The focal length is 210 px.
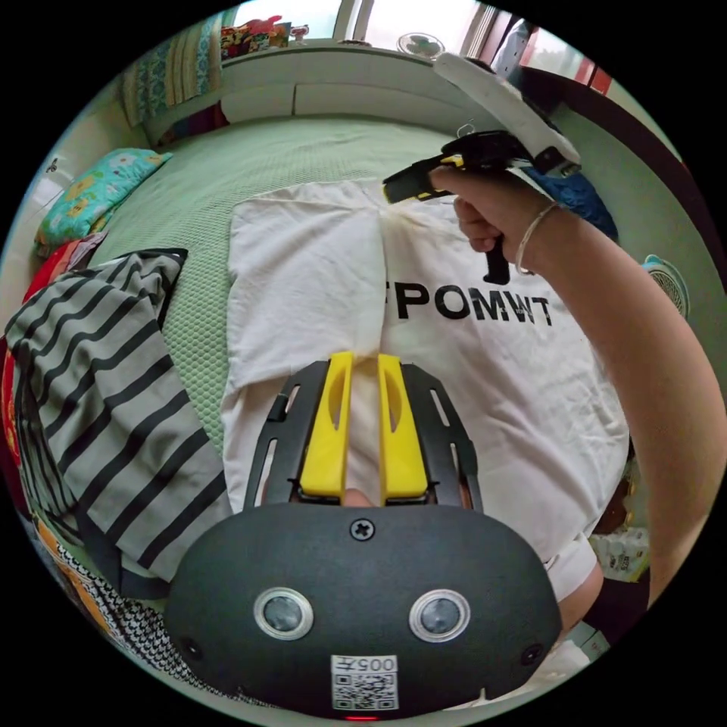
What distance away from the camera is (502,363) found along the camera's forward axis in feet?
0.670

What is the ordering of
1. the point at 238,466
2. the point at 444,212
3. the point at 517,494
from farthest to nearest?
the point at 444,212
the point at 517,494
the point at 238,466

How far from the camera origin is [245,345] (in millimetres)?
164

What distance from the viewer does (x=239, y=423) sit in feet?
0.486

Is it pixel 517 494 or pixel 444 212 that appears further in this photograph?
pixel 444 212

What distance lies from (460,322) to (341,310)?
125 millimetres

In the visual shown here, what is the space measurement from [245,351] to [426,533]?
176 millimetres

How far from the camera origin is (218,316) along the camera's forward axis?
0.174 meters

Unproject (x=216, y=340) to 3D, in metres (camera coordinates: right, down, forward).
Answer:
(-0.138, -0.028, 0.168)

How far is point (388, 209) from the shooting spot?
0.250 m

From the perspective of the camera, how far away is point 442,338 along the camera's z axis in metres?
0.203

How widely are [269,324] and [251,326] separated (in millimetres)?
16

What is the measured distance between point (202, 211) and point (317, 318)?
29.5 centimetres

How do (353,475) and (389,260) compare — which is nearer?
(353,475)

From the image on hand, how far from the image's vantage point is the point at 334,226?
0.224 m

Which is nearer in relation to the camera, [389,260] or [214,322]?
[214,322]

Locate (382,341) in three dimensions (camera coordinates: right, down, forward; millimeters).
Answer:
(14, -27, 193)

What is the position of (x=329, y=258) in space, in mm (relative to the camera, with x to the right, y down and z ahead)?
(-40, -120, 208)

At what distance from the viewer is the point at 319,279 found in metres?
0.199

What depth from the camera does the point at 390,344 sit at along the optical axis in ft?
0.634

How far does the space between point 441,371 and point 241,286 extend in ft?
0.698

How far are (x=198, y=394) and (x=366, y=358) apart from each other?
0.503 ft

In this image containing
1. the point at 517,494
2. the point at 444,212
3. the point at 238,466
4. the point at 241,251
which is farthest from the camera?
the point at 444,212
